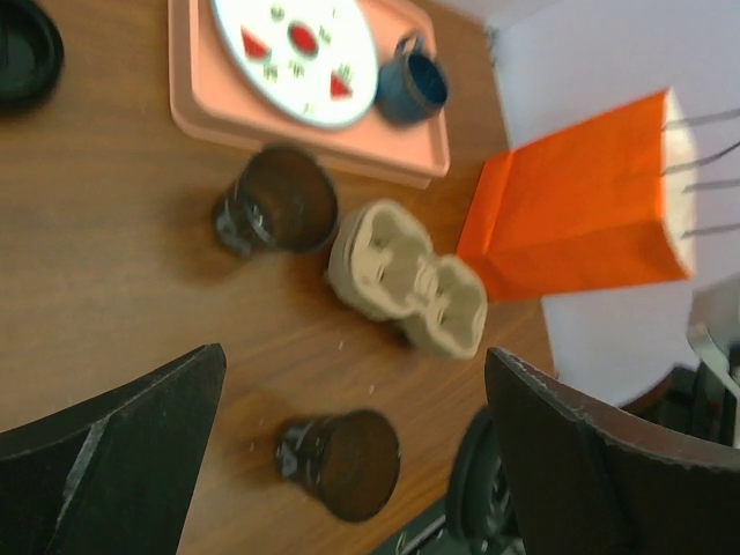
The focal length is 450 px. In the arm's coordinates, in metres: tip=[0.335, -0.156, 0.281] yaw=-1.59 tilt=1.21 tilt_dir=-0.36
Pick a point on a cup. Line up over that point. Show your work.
Cup: pixel (342, 457)
Where the gripper would land: (129, 374)
Error right in the picture ≈ 0.179 m
Error up in the picture ≈ -0.071 m
Picture right, in the arm's axes = (cos(yaw), sin(yaw)) = (cos(-1.59), sin(-1.59)) = (-0.019, -1.000)
Picture up, in the arm's axes = (-sin(yaw), cos(yaw)) = (1.000, -0.019)
Move = error right × picture right + error up × picture up = 0.179 × (-0.019, -1.000) + (-0.071) × (1.000, -0.019) = (-0.074, -0.178) m
Goal = tip + move = (0.335, -0.156) + (-0.074, -0.178) = (0.261, -0.334) m
Distance to move = √((-0.074)² + (-0.178)²) = 0.193 m
Already lined up (within 0.02 m)? 0.193 ≥ 0.02, so no
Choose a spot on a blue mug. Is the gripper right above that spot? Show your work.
Blue mug: pixel (412, 81)
Where the gripper would land: (129, 374)
Error right in the picture ≈ 0.230 m
Error up in the picture ≈ 0.329 m
Picture right, in the arm's axes = (cos(yaw), sin(yaw)) = (cos(-1.59), sin(-1.59)) = (-0.019, -1.000)
Picture up, in the arm's axes = (-sin(yaw), cos(yaw)) = (1.000, -0.019)
Move = error right × picture right + error up × picture up = 0.230 × (-0.019, -1.000) + 0.329 × (1.000, -0.019) = (0.325, -0.236) m
Goal = tip + move = (0.335, -0.156) + (0.325, -0.236) = (0.660, -0.392) m
Distance to move = √(0.325² + (-0.236)²) = 0.402 m
Lined up (within 0.02 m)? 0.402 ≥ 0.02, so no
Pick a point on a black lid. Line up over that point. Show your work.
Black lid: pixel (31, 51)
Where the gripper would land: (129, 374)
Error right in the picture ≈ -0.095 m
Error up in the picture ≈ 0.212 m
Picture right, in the arm's axes = (cos(yaw), sin(yaw)) = (cos(-1.59), sin(-1.59)) = (-0.019, -1.000)
Picture up, in the arm's axes = (-sin(yaw), cos(yaw)) = (1.000, -0.019)
Move = error right × picture right + error up × picture up = -0.095 × (-0.019, -1.000) + 0.212 × (1.000, -0.019) = (0.214, 0.091) m
Goal = tip + move = (0.335, -0.156) + (0.214, 0.091) = (0.549, -0.065) m
Distance to move = √(0.214² + 0.091²) = 0.233 m
Already lined up (within 0.02 m)? 0.233 ≥ 0.02, so no
